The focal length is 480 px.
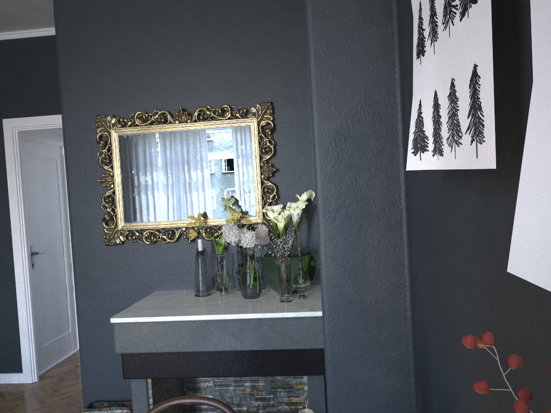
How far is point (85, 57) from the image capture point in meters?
2.81

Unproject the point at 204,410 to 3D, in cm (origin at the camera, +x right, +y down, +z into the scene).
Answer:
(-41, 115, 279)

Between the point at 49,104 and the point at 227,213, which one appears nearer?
the point at 227,213

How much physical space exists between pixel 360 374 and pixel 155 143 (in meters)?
1.79

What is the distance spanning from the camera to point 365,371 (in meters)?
1.63

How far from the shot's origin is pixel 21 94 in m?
4.06

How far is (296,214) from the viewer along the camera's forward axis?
2291 millimetres

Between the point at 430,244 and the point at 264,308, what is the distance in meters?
1.14

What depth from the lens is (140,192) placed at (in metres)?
2.79

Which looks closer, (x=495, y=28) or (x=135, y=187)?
(x=495, y=28)

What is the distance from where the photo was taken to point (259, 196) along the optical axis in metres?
2.72

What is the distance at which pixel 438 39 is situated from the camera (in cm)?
70

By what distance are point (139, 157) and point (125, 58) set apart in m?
0.58

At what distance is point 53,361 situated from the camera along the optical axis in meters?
4.54

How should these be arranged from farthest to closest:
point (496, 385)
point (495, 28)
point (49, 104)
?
point (49, 104)
point (496, 385)
point (495, 28)

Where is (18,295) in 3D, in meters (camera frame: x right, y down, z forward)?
(-2.21, 0.70, 4.10)

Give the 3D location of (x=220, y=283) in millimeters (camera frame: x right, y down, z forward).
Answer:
(-295, 376, 2577)

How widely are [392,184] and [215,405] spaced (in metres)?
0.89

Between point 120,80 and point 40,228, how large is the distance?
7.55 ft

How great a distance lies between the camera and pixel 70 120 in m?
2.84

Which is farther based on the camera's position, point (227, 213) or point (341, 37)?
point (227, 213)

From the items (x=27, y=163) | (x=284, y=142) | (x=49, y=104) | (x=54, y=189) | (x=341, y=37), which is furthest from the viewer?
(x=54, y=189)

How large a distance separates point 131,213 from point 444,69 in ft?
7.88
